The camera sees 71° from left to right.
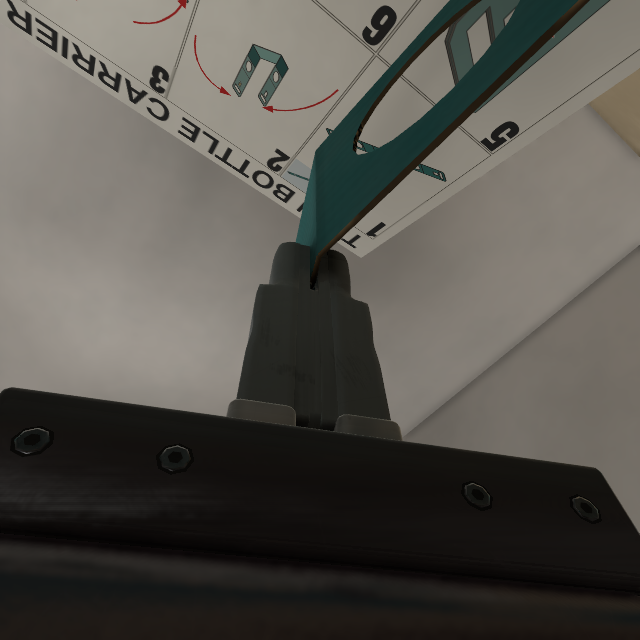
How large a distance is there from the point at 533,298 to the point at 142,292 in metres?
0.718

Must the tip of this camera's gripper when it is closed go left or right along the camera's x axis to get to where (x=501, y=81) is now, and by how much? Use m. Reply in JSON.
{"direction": "right", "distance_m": 0.046}

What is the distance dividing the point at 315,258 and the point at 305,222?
0.066 meters

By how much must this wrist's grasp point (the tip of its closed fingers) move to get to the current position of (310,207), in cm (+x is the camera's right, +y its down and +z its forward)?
(0.1, -3.1, 2.1)

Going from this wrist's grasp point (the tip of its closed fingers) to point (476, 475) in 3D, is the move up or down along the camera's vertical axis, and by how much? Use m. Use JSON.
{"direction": "down", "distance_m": 0.037}

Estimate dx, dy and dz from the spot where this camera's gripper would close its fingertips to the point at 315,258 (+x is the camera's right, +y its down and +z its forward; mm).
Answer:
(4, -4, -27)

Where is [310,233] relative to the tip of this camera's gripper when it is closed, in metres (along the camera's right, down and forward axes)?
(0.002, -0.017, 0.001)

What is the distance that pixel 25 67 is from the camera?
23.51 inches

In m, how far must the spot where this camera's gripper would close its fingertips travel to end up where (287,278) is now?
0.029

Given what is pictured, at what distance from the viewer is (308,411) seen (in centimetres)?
8.5

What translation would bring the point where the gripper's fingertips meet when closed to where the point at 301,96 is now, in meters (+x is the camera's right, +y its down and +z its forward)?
(-0.007, -0.138, 0.148)

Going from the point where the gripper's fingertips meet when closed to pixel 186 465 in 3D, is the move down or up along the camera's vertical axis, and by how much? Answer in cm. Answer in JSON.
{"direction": "down", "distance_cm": 3.2}

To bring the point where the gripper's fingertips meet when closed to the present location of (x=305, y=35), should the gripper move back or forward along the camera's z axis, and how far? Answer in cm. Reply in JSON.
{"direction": "forward", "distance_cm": 11.2}

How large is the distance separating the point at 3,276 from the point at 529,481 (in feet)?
3.057

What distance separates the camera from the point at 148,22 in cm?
28.6

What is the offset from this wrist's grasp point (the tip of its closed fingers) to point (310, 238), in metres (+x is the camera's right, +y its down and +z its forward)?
(0.002, -0.015, -0.002)

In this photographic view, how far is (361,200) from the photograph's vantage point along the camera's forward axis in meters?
0.121

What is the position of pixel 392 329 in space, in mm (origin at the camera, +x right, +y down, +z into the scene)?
(141, 18, 865)

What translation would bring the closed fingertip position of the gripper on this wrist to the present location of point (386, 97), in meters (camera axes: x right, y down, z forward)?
(0.047, -0.129, 0.131)

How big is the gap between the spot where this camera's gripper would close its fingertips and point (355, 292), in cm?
66.6
